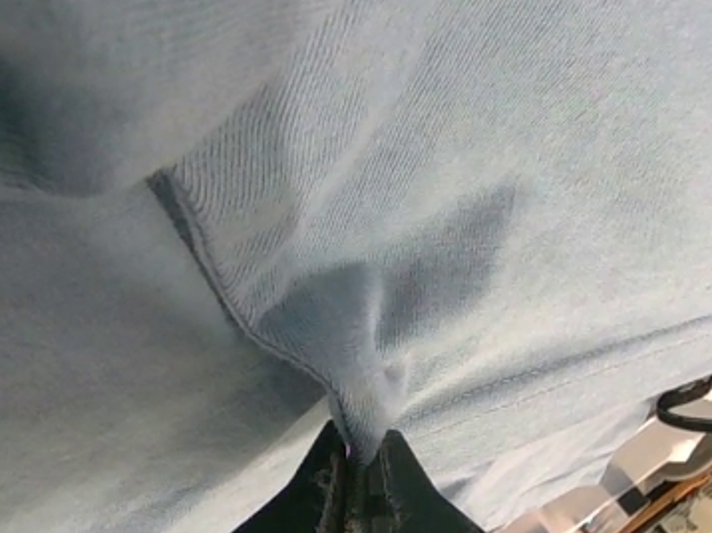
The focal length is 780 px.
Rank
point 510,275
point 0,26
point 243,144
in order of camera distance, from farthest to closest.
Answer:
point 510,275
point 243,144
point 0,26

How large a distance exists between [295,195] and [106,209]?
0.03 metres

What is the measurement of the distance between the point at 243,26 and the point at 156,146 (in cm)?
1.5

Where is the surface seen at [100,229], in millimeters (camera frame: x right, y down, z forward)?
(-29, -4, 89)

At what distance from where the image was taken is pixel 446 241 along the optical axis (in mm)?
141

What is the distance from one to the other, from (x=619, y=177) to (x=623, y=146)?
0.033ft

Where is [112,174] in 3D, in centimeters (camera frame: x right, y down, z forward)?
(-2.5, -0.9, 8.1)

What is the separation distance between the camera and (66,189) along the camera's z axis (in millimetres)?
80

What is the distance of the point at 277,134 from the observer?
3.72 inches

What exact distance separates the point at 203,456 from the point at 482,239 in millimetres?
68

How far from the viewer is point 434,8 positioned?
98mm

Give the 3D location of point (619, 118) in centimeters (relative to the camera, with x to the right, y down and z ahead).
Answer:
(4.8, -2.7, 14.2)

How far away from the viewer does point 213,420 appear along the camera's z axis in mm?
142

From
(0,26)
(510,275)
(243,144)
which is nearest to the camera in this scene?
(0,26)

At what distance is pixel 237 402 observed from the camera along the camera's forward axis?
0.14m

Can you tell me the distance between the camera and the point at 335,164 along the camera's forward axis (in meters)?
0.11

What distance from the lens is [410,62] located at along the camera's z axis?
10.2cm

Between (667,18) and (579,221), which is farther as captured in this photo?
(579,221)

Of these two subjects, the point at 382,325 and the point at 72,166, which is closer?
the point at 72,166

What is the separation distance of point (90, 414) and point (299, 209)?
1.77 inches

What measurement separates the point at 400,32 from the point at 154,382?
63 mm

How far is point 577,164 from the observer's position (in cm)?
14.5
